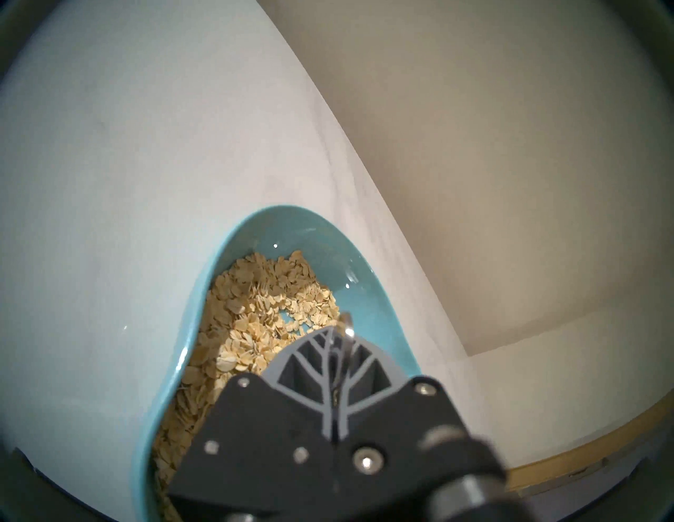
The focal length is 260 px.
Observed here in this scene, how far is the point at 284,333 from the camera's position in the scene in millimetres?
165

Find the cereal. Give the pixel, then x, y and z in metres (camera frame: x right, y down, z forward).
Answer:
(251,310), at (-0.044, 0.027, 0.133)

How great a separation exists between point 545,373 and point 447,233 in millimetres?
792

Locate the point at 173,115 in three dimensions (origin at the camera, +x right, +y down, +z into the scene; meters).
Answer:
(-0.117, -0.104, 0.164)

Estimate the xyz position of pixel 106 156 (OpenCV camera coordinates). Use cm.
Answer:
(-11.8, -5.3, 11.0)

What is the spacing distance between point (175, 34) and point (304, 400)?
0.33m

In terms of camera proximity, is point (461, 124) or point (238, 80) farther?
point (461, 124)

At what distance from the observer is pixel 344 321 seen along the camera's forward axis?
10.8 cm

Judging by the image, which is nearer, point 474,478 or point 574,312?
point 474,478

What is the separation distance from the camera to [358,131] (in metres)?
0.79

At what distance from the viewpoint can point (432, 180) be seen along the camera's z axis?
837 millimetres

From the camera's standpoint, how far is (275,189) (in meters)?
0.25

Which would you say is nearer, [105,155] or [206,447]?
[206,447]

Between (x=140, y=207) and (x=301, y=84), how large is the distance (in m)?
0.52

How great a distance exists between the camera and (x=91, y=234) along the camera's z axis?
9.4cm

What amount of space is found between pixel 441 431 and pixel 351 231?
1.136 ft

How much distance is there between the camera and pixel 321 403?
71 mm

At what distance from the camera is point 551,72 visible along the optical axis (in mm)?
578
